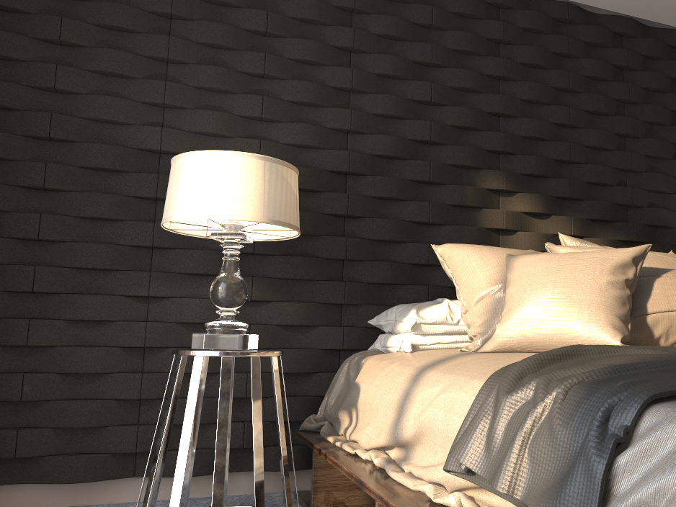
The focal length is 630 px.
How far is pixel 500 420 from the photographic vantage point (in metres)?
1.31

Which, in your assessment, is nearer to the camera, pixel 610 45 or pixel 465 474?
pixel 465 474

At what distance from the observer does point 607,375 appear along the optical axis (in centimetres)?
119

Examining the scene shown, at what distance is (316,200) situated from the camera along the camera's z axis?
2.87 m

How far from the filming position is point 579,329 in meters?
1.86

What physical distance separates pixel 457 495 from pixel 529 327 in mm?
695

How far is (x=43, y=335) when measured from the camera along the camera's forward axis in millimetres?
2521

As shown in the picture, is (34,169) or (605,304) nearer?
(605,304)

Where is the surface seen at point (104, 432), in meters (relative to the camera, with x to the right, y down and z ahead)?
(-0.88, 0.68, 2.55)

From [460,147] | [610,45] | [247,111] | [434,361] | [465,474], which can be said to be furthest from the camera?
[610,45]

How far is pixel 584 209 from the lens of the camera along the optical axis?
10.6 ft

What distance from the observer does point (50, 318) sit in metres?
2.56

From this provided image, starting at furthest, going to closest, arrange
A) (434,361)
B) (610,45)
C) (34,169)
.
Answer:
(610,45) > (34,169) > (434,361)

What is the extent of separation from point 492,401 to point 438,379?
43 cm

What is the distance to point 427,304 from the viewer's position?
2.54 metres

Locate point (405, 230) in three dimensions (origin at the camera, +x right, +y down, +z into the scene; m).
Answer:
(0.31, -0.11, 2.94)

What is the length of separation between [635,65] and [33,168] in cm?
304

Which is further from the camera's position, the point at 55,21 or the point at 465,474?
the point at 55,21

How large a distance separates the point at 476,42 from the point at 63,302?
7.29 ft

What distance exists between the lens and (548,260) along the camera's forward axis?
2089mm

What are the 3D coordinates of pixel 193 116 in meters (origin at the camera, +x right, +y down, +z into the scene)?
(-0.60, -0.58, 2.76)

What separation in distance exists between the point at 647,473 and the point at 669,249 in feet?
9.07

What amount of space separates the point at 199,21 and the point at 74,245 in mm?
1079
